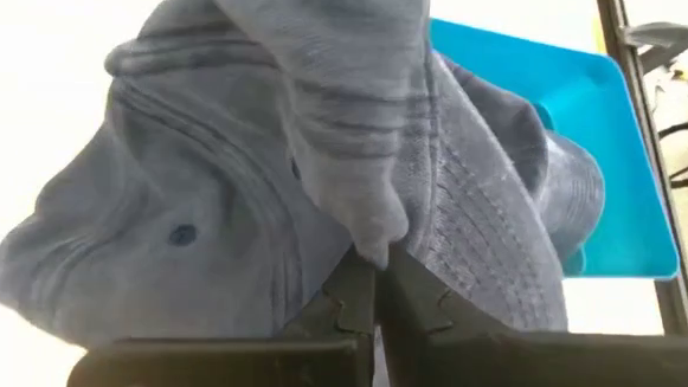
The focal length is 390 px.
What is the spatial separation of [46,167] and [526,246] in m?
0.257

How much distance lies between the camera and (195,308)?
11.4 cm

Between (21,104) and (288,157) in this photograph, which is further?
(21,104)

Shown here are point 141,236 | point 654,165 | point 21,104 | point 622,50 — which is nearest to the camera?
point 141,236

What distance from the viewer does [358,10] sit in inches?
3.77

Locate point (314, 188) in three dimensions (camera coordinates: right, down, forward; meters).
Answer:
(-0.008, -0.001, 0.101)

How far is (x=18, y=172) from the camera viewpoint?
21.8 centimetres

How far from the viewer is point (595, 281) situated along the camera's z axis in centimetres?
32.8

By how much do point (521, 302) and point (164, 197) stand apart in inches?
4.52

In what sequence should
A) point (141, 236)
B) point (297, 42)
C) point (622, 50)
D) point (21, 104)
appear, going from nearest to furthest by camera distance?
point (297, 42)
point (141, 236)
point (21, 104)
point (622, 50)

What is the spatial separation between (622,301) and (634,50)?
0.281m

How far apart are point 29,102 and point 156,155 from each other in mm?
182

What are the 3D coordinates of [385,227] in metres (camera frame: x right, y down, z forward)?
(0.010, 0.008, 0.095)

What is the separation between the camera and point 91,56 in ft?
0.825

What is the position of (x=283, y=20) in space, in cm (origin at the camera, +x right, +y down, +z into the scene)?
(-1.5, -4.3, 9.5)

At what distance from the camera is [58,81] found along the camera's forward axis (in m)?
0.240

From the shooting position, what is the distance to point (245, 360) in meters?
0.035

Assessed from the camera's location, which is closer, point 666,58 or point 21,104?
point 21,104

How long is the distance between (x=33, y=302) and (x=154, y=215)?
0.045m

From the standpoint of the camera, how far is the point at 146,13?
27.3 cm

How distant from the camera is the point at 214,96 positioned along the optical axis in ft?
0.375

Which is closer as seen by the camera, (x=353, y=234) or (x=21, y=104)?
(x=353, y=234)

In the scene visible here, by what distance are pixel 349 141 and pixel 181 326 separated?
75 mm
